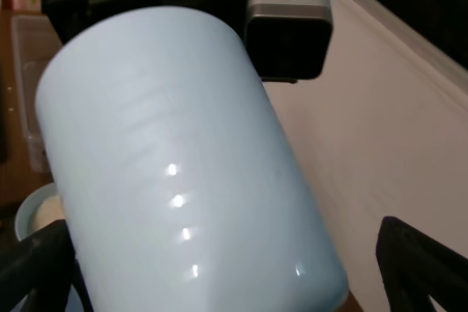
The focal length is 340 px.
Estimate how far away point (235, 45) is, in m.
0.10
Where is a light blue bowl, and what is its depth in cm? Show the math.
Position in the image: (29, 206)
Edges: (16, 236), (47, 185)
Span in pixels = √((47 − 16)² + (236 − 185)²) = 60 px
Actual span ≈ 7.6 cm
Depth = focal length × actual span / span in pixels = 340 × 7.6 / 60 = 43.1 cm
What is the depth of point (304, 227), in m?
0.08
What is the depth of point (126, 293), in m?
0.07
